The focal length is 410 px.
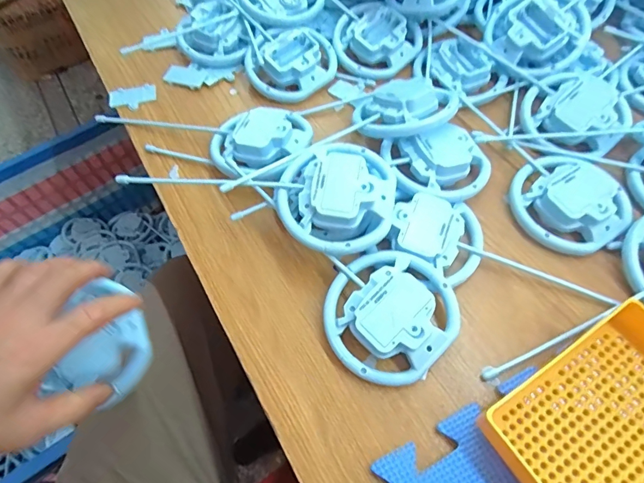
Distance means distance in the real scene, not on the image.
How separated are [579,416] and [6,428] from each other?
36.7cm

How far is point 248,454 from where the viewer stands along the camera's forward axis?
96.7 cm

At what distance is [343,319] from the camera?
323mm

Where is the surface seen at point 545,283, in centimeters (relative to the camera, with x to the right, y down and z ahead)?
(19.4, 3.6, 35.9)

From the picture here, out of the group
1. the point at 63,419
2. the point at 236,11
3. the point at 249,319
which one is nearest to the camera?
the point at 63,419

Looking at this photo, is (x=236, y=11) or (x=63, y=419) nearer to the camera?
(x=63, y=419)

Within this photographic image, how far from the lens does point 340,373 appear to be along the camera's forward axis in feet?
1.056

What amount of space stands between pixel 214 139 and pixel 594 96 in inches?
15.33

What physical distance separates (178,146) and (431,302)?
1.027 feet

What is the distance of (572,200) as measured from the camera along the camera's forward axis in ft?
1.197

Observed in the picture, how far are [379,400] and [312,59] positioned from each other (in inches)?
14.48

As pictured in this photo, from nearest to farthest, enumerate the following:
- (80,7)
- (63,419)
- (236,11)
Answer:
(63,419)
(236,11)
(80,7)

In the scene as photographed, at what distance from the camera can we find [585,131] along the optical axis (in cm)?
40.8

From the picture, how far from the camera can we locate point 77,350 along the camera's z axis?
0.320 m

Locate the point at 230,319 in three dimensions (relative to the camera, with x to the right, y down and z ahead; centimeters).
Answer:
(-7.6, 6.6, 34.6)

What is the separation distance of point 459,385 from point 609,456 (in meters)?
0.102

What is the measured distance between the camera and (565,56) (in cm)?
45.9

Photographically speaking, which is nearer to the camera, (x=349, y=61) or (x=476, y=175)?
(x=476, y=175)

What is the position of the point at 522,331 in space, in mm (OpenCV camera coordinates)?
(163, 74, 337)

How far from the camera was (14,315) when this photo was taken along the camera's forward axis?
25.9 cm

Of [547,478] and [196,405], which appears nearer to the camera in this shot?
[547,478]

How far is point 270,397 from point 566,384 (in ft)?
0.714

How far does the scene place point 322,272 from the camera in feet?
1.188
